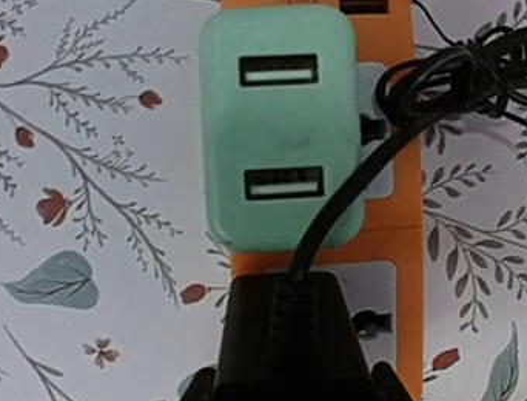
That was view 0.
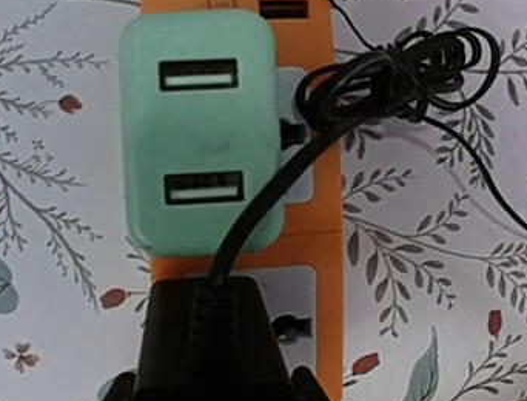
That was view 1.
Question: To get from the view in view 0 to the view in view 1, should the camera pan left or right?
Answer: Right

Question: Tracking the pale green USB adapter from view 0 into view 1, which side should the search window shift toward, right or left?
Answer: Left

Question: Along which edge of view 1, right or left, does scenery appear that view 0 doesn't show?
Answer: Right

